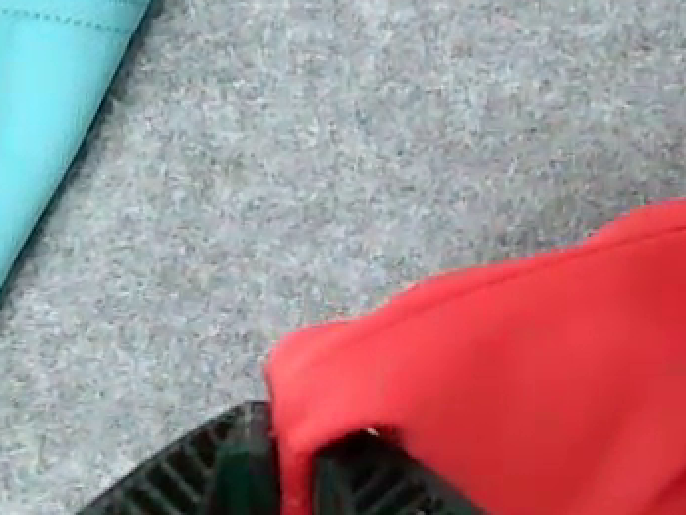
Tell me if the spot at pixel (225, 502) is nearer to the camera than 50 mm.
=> No
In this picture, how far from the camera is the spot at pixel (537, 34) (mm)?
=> 199
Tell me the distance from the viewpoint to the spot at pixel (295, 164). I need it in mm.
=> 204
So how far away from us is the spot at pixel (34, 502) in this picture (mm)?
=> 205
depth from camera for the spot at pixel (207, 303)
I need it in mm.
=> 204
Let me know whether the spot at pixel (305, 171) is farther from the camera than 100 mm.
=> Yes
